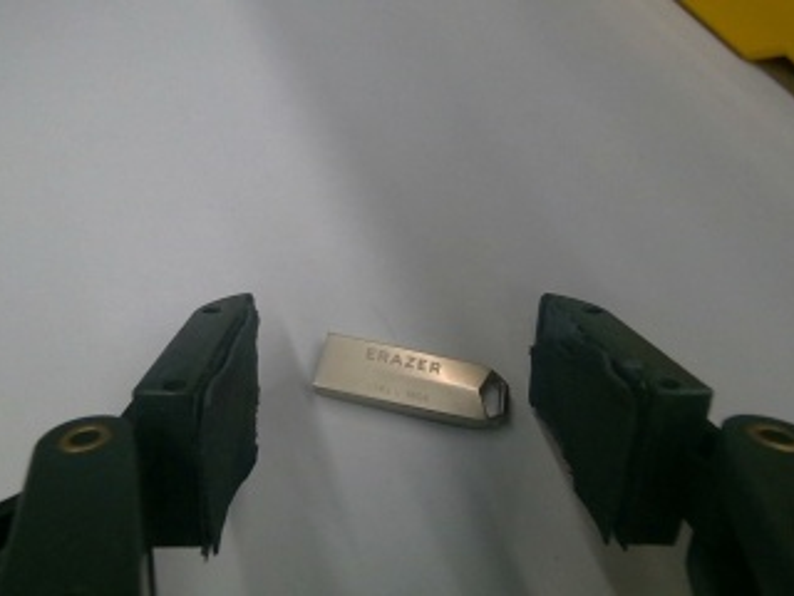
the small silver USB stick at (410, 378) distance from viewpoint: 4 in
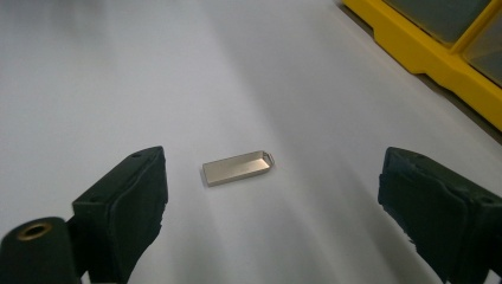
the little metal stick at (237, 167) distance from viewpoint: 6 in
